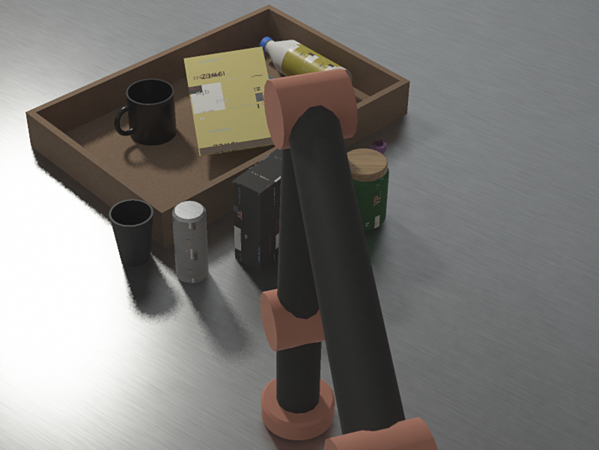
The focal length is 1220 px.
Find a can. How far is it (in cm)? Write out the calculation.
Position in the image: (190, 241)
Endpoints: (175, 242), (207, 241)
Apparent size = sqrt((207 - 175)^2 + (242 - 241)^2) = 32 px
Physical size ≈ 5.1 cm
Distance from the camera = focal length * physical size / apparent size = 1220 * 5.1 / 32 = 194.4 cm
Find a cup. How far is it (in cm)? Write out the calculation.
Position in the image: (132, 230)
Endpoints: (131, 199), (131, 265)
Apparent size = 265 - 199 = 66 px
Physical size ≈ 10.8 cm
Distance from the camera = focal length * physical size / apparent size = 1220 * 10.8 / 66 = 199.6 cm
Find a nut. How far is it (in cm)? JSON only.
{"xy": [379, 146], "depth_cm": 228.4}
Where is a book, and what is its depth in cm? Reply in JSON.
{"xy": [228, 100], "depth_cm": 224.0}
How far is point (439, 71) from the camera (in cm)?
249.5
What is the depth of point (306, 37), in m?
2.484
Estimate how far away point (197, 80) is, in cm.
227.1
